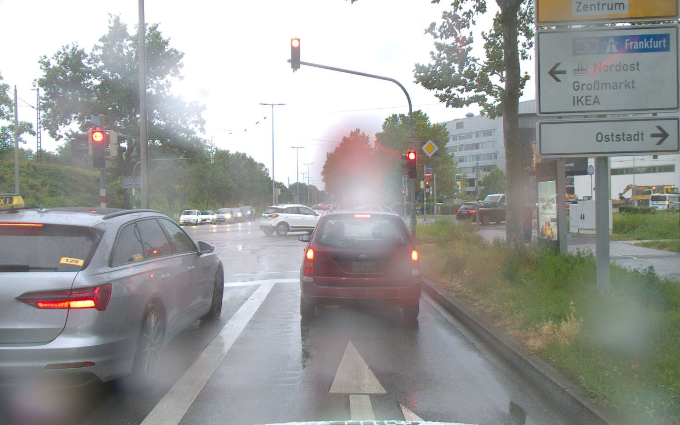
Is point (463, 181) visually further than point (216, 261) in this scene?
Yes

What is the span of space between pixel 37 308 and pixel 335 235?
3929 mm

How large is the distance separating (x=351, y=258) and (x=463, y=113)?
268cm

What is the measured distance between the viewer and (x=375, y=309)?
729cm

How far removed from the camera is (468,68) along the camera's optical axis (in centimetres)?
820

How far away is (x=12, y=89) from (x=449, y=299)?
49.2 metres

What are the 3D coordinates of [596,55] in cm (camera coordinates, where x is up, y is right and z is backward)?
(202, 348, -793)

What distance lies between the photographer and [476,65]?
8185mm

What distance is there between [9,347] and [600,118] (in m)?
7.40

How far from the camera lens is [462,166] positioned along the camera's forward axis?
27.3ft

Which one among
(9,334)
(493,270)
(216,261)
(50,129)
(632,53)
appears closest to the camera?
(9,334)

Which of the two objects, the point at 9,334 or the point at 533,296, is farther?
the point at 533,296

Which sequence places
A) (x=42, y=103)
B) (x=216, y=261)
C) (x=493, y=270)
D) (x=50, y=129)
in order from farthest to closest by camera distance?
(x=42, y=103) → (x=50, y=129) → (x=493, y=270) → (x=216, y=261)

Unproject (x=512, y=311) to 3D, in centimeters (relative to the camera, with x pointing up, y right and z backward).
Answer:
(-125, 213, -730)

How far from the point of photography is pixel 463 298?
350 inches

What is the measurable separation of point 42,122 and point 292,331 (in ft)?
208

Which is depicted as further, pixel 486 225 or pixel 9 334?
pixel 486 225

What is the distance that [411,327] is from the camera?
726 centimetres

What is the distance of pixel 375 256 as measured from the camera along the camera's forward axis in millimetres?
7333

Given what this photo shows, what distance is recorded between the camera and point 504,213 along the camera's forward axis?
8289 mm

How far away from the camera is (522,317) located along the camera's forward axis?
720 cm

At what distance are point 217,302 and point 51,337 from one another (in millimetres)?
3774

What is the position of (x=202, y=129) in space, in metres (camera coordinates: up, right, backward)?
(8.86, -16.68, -66.42)
